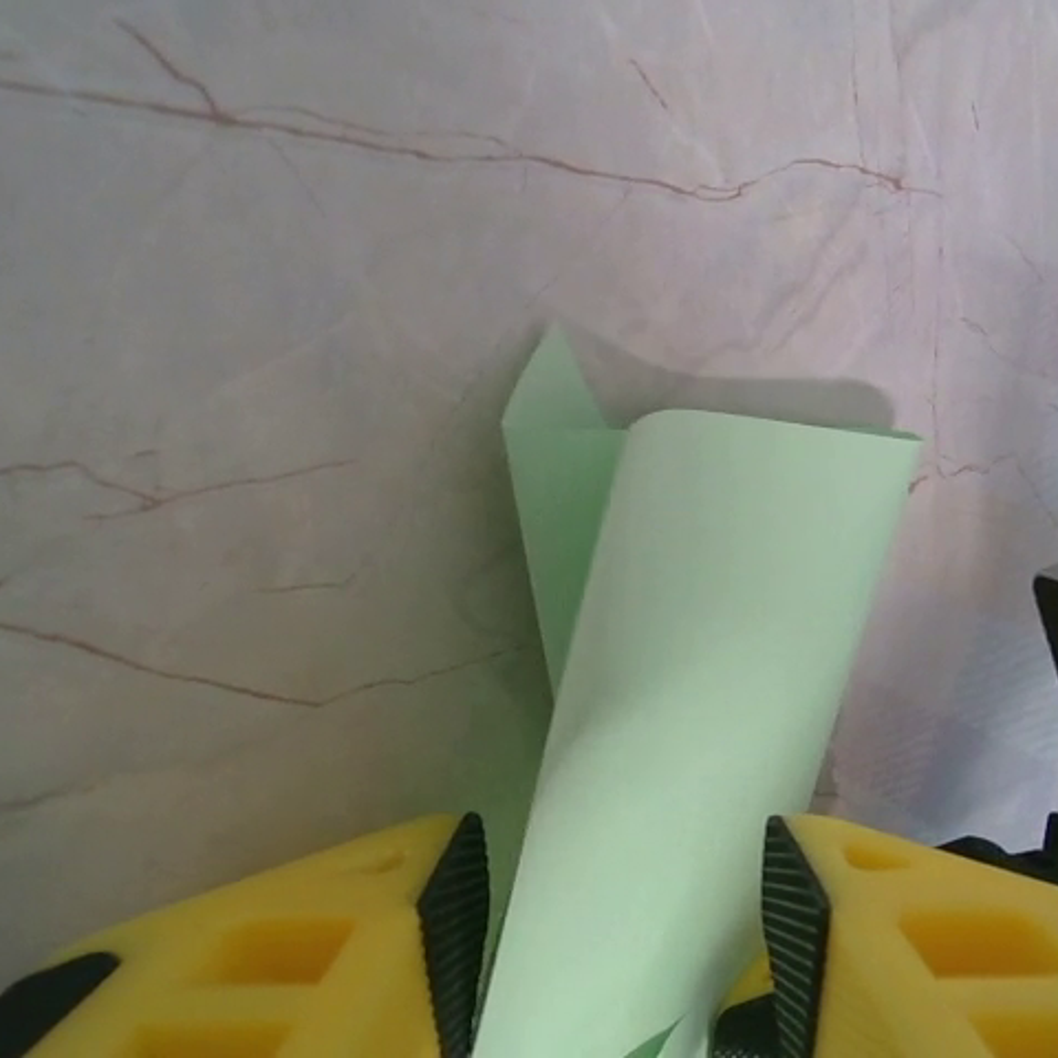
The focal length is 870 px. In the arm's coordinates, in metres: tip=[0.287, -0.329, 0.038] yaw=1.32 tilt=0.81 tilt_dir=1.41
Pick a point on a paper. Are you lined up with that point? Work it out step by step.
Paper: at (708, 549)
Where the gripper would land, going straight down: (547, 807)
Error right in the picture ≈ 0.028 m
Error up in the picture ≈ 0.025 m
Picture right, in the arm's axes = (cos(yaw), sin(yaw)) = (cos(1.32), sin(1.32)) = (0.248, 0.969)
Picture up, in the arm's axes = (-sin(yaw), cos(yaw)) = (-0.969, 0.248)
Move = error right × picture right + error up × picture up = 0.028 × (0.248, 0.969) + 0.025 × (-0.969, 0.248) = (-0.017, 0.033) m
Target = tip + move = (0.287, -0.329) + (-0.017, 0.033) = (0.270, -0.296) m
Distance to move = √((-0.017)² + 0.033²) = 0.037 m
Lined up (within 0.02 m)? 0.037 ≥ 0.02, so no
